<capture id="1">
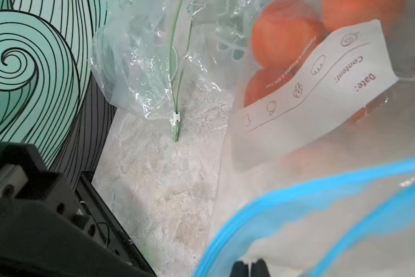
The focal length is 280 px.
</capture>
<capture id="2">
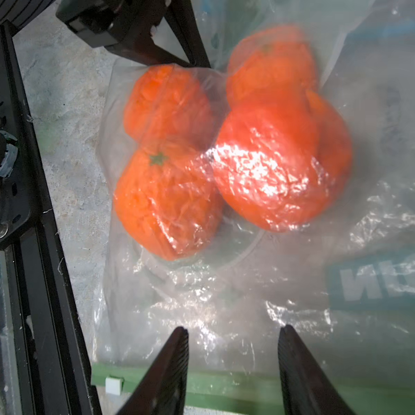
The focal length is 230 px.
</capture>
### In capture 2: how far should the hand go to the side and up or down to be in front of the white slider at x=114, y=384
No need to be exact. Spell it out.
Left seven centimetres; down eight centimetres

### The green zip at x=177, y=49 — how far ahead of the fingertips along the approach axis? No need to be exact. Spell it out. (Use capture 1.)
Forty-one centimetres

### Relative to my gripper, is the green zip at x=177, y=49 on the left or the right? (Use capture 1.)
Left

